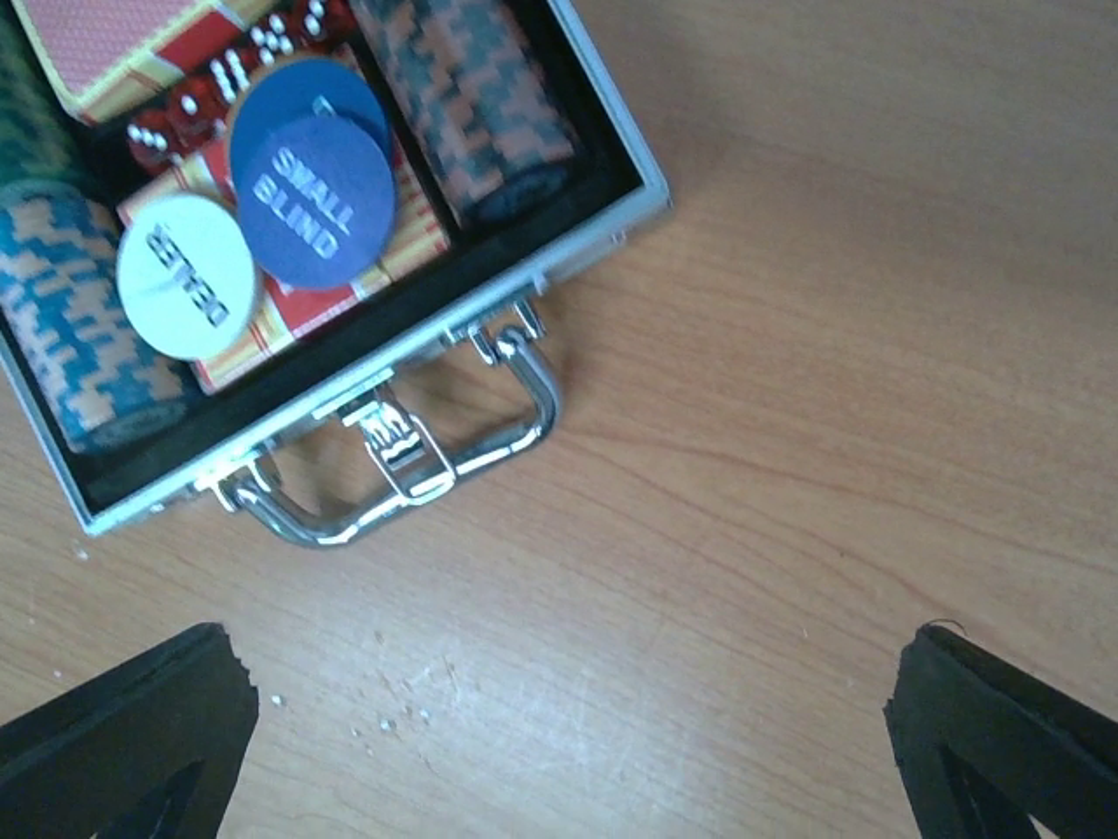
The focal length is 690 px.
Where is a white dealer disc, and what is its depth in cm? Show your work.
Pixel: (175, 280)
Edge pixels: (169, 196), (204, 359)
Span in pixels = √((204 - 169)² + (359 - 196)²) = 167 px
Actual span ≈ 4.8 cm
Depth = focal length × actual span / span in pixels = 690 × 4.8 / 167 = 19.8 cm
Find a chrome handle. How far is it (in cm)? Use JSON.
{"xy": [420, 437], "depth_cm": 20.3}
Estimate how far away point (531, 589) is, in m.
0.22
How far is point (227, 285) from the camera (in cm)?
19.7
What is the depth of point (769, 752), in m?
0.21
